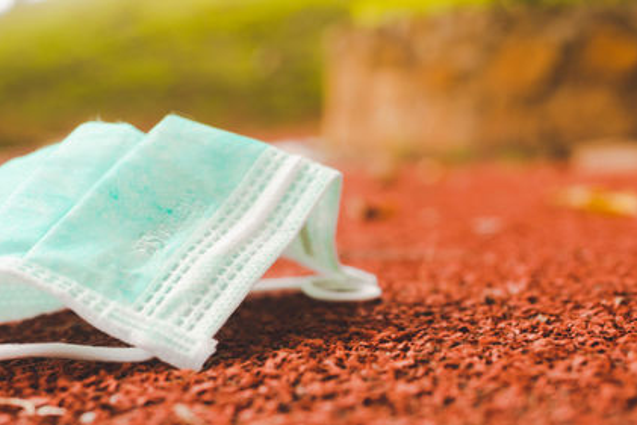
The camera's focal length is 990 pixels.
From where the camera stands, is the elastic ear loop at (329, 286) or the scattered debris at (602, 201) closer?
(A) the scattered debris
(B) the elastic ear loop
B
Please determine how far apart the scattered debris at (602, 201) and the elastic ear loop at (329, 286) are.
(A) 42.8 centimeters
(B) 18.1 centimeters
(C) 27.8 centimeters
(D) 11.8 centimeters
C
How far do you reckon the spot at (280, 203) is from the spot at (138, 221)?
(A) 5.7 centimeters
(B) 2.8 centimeters
A
what's the real distance the spot at (323, 301) to the spot at (212, 288)
(A) 7.2 centimeters
(B) 12.8 centimeters
A
Checking: how far is the spot at (138, 221) from my camera right now?
(A) 61.2 centimeters
(B) 38.2 centimeters
B
The spot at (212, 288) — depth?
(A) 37.1 centimeters
(B) 17.4 centimeters
A
How far back from the lens is the spot at (323, 301)?
(A) 86.2 centimeters
(B) 42.8 centimeters
(C) 21.2 centimeters
(D) 173.7 centimeters
B
